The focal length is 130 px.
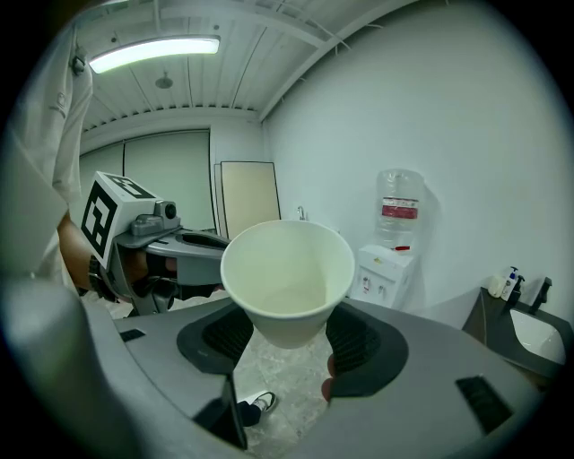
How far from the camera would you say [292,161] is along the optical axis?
5.704 feet

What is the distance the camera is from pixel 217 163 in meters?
2.045

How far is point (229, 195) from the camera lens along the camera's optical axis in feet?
6.335

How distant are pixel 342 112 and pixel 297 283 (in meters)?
1.449

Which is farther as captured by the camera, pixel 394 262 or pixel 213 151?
pixel 213 151

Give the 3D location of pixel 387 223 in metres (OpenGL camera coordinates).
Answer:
(0.524, 0.025, -0.622)

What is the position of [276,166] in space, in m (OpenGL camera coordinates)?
(-0.198, 1.040, -2.146)

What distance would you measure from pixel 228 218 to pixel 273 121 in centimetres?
185.1

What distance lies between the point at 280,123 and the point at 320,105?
933mm

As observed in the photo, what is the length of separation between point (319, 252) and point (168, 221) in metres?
0.176

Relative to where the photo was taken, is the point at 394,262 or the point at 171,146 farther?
the point at 171,146

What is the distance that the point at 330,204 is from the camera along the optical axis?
1288mm

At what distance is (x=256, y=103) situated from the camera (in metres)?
1.911

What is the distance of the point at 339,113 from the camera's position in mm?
970

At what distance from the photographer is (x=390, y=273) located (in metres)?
0.589

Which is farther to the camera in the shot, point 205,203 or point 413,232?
point 205,203

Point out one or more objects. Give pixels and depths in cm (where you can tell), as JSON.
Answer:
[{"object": "white water dispenser", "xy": [385, 268]}, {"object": "white paper cup", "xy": [288, 278], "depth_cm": 9.8}]

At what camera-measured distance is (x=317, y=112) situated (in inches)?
46.49
